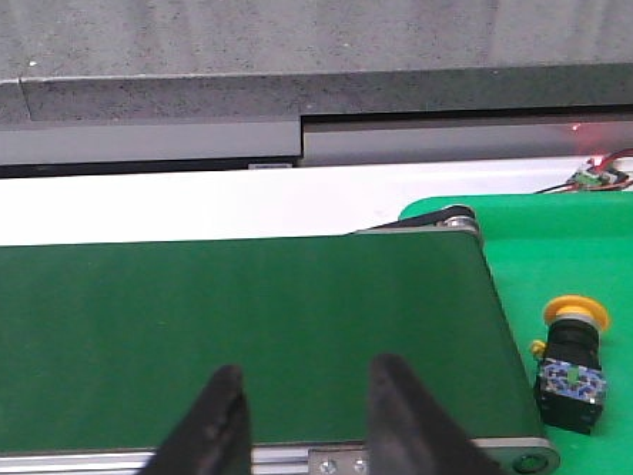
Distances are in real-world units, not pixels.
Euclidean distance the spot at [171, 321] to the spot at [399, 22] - 370 mm
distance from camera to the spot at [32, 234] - 544 mm
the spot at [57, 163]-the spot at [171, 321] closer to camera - the spot at [171, 321]
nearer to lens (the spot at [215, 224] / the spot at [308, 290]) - the spot at [308, 290]
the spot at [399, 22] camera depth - 622 mm
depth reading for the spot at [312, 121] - 599 mm
